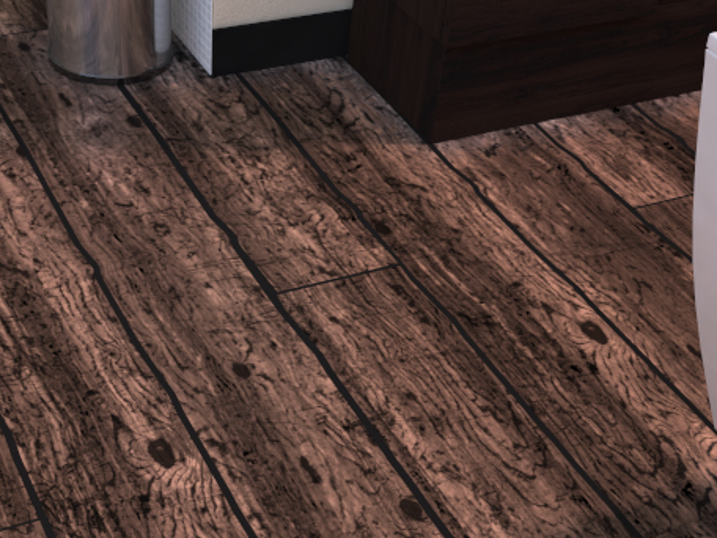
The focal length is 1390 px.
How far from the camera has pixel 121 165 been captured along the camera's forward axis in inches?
88.2

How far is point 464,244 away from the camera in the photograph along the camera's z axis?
2136mm

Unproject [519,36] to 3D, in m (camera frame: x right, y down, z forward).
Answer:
(0.27, -0.38, 2.29)

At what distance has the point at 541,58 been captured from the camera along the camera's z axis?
2351 mm

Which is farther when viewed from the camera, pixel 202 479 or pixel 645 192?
pixel 645 192

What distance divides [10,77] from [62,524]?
41.5 inches

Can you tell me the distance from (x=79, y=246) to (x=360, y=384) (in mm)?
495

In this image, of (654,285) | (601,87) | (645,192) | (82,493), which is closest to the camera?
(82,493)

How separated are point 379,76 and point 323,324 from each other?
674 mm

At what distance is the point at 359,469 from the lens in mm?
1740

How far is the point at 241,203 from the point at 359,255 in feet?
0.72

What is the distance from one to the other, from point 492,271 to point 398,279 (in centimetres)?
15

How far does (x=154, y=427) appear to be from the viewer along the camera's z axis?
1771mm

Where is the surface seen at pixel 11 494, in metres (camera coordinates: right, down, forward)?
(-0.41, 0.27, 1.66)

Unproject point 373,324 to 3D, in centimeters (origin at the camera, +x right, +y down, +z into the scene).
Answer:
(2, 8, 197)

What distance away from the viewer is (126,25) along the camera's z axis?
2373 millimetres

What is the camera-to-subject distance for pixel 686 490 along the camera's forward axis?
175cm

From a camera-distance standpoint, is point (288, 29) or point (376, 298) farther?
point (288, 29)

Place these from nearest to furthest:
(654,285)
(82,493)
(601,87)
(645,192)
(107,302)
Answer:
(82,493)
(107,302)
(654,285)
(645,192)
(601,87)

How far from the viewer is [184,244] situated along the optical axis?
2082 millimetres

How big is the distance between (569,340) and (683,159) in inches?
22.5

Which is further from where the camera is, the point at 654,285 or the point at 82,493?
the point at 654,285

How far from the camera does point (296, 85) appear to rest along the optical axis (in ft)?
8.18
